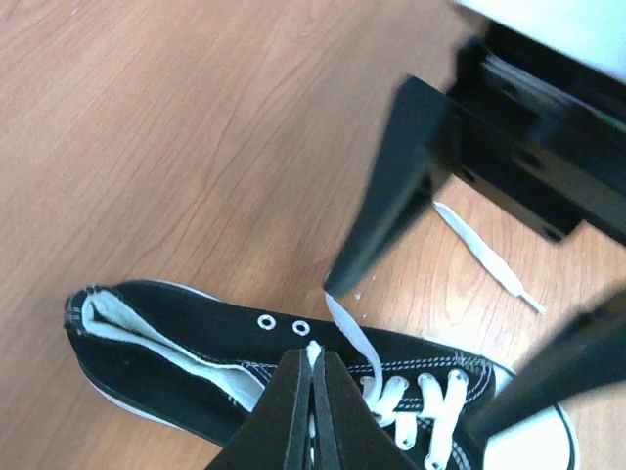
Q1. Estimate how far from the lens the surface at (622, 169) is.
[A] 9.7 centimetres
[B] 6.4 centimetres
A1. A

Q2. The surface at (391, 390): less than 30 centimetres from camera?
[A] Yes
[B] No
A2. A

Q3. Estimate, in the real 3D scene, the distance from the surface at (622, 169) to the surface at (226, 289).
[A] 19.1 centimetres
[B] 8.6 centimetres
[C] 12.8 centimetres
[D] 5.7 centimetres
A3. A

